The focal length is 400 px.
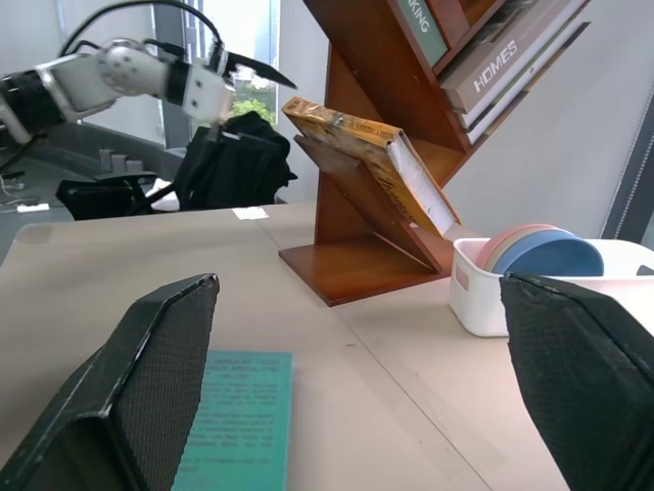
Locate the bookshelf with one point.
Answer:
(353, 266)

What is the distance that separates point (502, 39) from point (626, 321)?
0.462 m

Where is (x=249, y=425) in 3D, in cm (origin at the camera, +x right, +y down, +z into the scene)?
(-5.1, 12.9, 28.7)

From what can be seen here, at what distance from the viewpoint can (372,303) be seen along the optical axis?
516 millimetres

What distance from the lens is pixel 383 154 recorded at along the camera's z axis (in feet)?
1.214

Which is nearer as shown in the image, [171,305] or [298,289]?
[171,305]

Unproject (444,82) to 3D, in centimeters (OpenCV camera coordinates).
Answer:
(14.0, -18.6, 45.8)

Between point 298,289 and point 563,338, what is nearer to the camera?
point 563,338

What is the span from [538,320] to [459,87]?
0.416m

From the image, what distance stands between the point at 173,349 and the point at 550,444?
76 millimetres

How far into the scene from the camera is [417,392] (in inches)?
14.73

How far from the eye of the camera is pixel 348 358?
417 mm

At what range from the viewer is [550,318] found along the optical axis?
80mm

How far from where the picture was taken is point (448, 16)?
43.7cm

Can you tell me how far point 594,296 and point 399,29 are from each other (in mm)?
416

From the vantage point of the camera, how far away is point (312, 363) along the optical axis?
0.408 meters

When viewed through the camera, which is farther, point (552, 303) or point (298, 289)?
point (298, 289)

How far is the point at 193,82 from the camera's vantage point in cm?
43.1

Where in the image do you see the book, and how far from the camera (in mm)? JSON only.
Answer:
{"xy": [360, 151], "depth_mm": 415}
